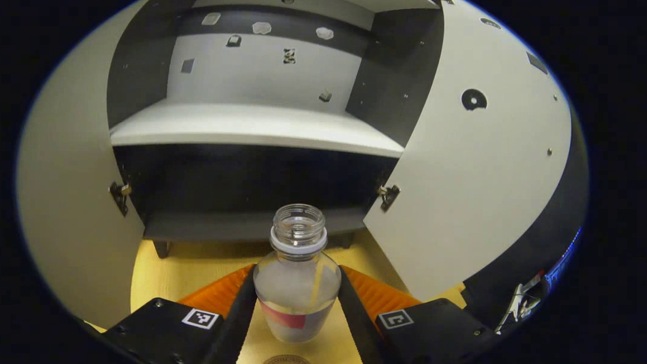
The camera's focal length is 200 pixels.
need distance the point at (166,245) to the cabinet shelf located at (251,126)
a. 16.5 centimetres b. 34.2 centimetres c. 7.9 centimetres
b

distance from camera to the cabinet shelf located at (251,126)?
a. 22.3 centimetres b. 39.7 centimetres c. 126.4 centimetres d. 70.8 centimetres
a

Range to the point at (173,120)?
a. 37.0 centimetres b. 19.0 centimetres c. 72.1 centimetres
b

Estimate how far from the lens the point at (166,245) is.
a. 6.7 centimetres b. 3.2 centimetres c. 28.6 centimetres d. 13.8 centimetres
c

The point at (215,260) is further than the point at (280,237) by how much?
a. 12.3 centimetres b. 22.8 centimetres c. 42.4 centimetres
b

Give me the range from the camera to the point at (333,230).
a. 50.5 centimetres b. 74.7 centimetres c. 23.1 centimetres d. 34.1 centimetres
d

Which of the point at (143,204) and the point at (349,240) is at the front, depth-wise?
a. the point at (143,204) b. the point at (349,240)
a

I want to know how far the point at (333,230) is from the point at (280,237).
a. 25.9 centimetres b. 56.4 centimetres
a

